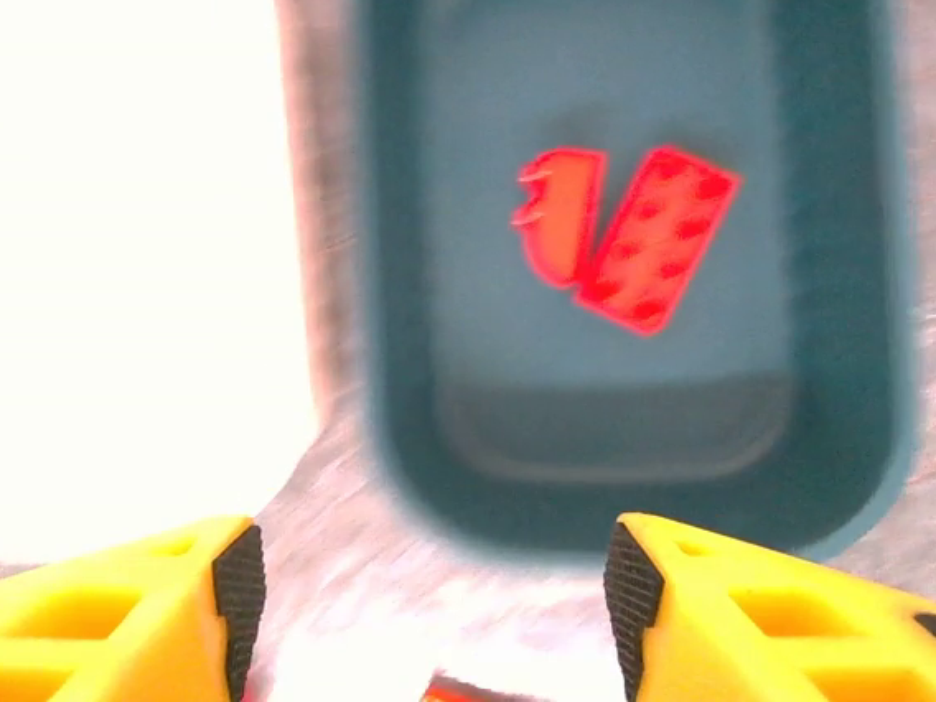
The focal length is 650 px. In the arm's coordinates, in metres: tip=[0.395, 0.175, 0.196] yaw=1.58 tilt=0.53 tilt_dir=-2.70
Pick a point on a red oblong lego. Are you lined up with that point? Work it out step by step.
Red oblong lego: pixel (658, 239)
Going straight down, the gripper lands at: (535, 398)
Error right in the image ≈ 0.047 m
Error up in the image ≈ 0.063 m
Image right, in the arm's axes = (cos(yaw), sin(yaw)) = (cos(1.58), sin(1.58)) = (-0.009, 1.000)
Image up, in the arm's axes = (-sin(yaw), cos(yaw)) = (-1.000, -0.009)
Move = error right × image right + error up × image up = 0.047 × (-0.009, 1.000) + 0.063 × (-1.000, -0.009) = (-0.063, 0.046) m
Target = tip + move = (0.395, 0.175) + (-0.063, 0.046) = (0.332, 0.221) m
Distance to move = √((-0.063)² + 0.046²) = 0.078 m
Lined up (within 0.02 m)? 0.078 ≥ 0.02, so no
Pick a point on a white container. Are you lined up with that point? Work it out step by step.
White container: pixel (107, 389)
Going straight down, the gripper lands at: (535, 398)
Error right in the image ≈ -0.201 m
Error up in the image ≈ -0.001 m
Image right, in the arm's axes = (cos(yaw), sin(yaw)) = (cos(1.58), sin(1.58)) = (-0.009, 1.000)
Image up, in the arm's axes = (-sin(yaw), cos(yaw)) = (-1.000, -0.009)
Move = error right × image right + error up × image up = -0.201 × (-0.009, 1.000) + (-0.001) × (-1.000, -0.009) = (0.003, -0.201) m
Target = tip + move = (0.395, 0.175) + (0.003, -0.201) = (0.398, -0.026) m
Distance to move = √(0.003² + (-0.201)²) = 0.201 m
Lined up (within 0.02 m)? 0.201 ≥ 0.02, so no
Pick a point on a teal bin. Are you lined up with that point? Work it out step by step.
Teal bin: pixel (724, 35)
Going straight down, the gripper lands at: (535, 398)
Error right in the image ≈ 0.073 m
Error up in the image ≈ 0.143 m
Image right, in the arm's axes = (cos(yaw), sin(yaw)) = (cos(1.58), sin(1.58)) = (-0.009, 1.000)
Image up, in the arm's axes = (-sin(yaw), cos(yaw)) = (-1.000, -0.009)
Move = error right × image right + error up × image up = 0.073 × (-0.009, 1.000) + 0.143 × (-1.000, -0.009) = (-0.144, 0.072) m
Target = tip + move = (0.395, 0.175) + (-0.144, 0.072) = (0.251, 0.247) m
Distance to move = √((-0.144)² + 0.072²) = 0.161 m
Lined up (within 0.02 m)? 0.161 ≥ 0.02, so no
